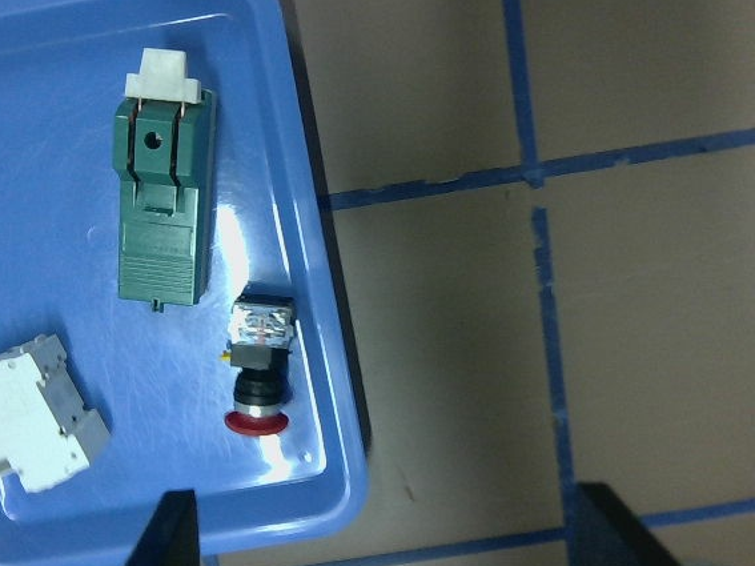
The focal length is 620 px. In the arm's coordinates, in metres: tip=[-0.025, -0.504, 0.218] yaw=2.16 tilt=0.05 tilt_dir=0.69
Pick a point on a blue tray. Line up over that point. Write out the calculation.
Blue tray: at (13, 72)
Going straight down, the gripper lands at: (353, 311)
Gap right in the image ≈ -0.189 m
Gap up in the image ≈ 0.144 m
Image right, in the arm's axes = (cos(yaw), sin(yaw)) = (cos(2.16), sin(2.16)) = (-0.556, 0.831)
Image up, in the arm's axes = (-sin(yaw), cos(yaw)) = (-0.831, -0.556)
Move = gap right × image right + gap up × image up = -0.189 × (-0.556, 0.831) + 0.144 × (-0.831, -0.556) = (-0.015, -0.237) m
Target = tip + move = (-0.025, -0.504) + (-0.015, -0.237) = (-0.040, -0.741) m
Distance to move = √((-0.015)² + (-0.237)²) = 0.237 m
Lined up to begin with (within 0.02 m)? 0.237 ≥ 0.02, so no
